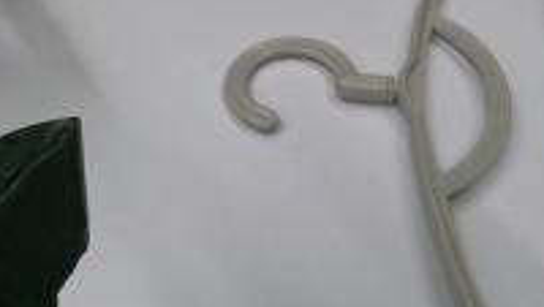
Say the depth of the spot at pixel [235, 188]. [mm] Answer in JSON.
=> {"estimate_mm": 259}
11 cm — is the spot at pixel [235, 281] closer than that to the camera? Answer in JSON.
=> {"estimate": false}
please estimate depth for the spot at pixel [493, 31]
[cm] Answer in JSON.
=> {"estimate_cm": 32.0}
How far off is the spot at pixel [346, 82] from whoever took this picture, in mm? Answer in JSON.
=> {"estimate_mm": 287}
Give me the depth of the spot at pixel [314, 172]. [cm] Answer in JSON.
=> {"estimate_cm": 26.3}
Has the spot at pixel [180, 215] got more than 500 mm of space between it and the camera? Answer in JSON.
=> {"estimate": false}
